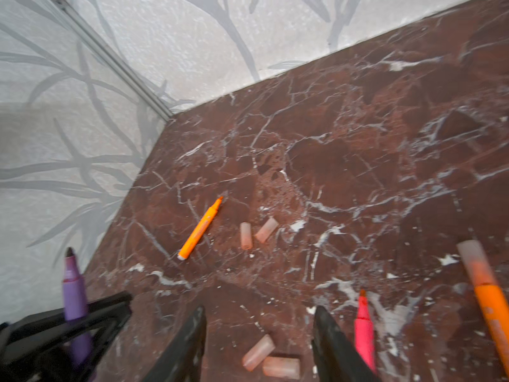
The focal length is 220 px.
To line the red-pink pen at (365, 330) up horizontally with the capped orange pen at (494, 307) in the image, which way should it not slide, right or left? left
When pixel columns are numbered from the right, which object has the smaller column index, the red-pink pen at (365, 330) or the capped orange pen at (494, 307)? the capped orange pen
